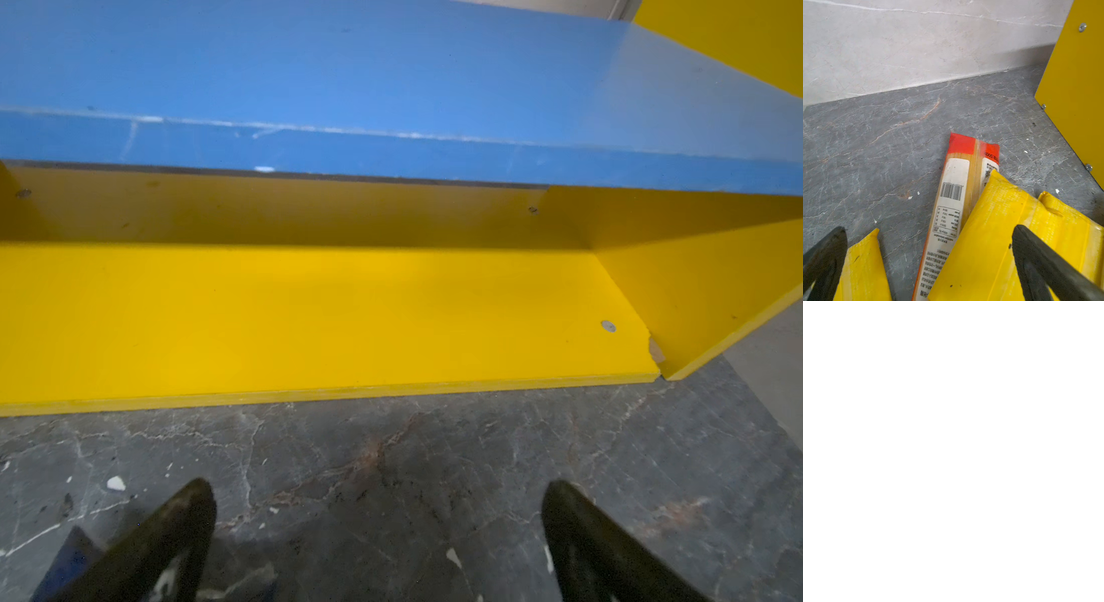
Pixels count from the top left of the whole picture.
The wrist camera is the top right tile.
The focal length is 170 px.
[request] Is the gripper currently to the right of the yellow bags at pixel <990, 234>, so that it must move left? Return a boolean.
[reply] False
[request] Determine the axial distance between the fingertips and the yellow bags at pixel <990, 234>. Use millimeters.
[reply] Close to 57 mm.
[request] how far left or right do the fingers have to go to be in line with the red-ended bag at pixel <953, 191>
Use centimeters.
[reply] From here, 3.3 cm right.
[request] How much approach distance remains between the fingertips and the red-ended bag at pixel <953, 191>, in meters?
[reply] That'd be 0.116 m.
